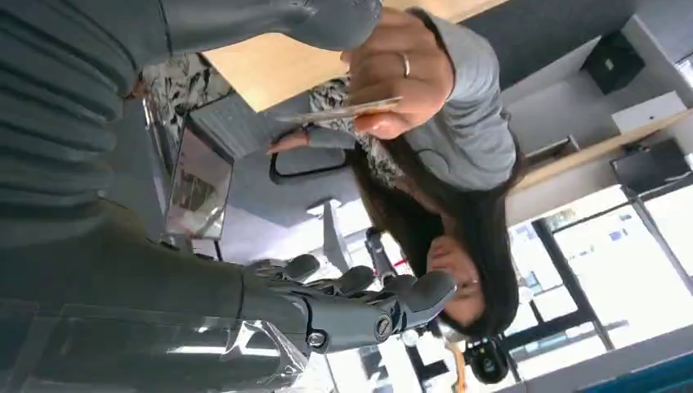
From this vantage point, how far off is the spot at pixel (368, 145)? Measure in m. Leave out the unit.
0.829
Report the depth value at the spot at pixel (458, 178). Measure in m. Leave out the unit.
0.691
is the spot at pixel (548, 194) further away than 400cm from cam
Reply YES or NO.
NO
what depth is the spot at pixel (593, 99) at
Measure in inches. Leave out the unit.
110.2
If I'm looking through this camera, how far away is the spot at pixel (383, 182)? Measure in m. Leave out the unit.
0.869
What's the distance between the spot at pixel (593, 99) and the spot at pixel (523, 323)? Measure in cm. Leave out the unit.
295.1
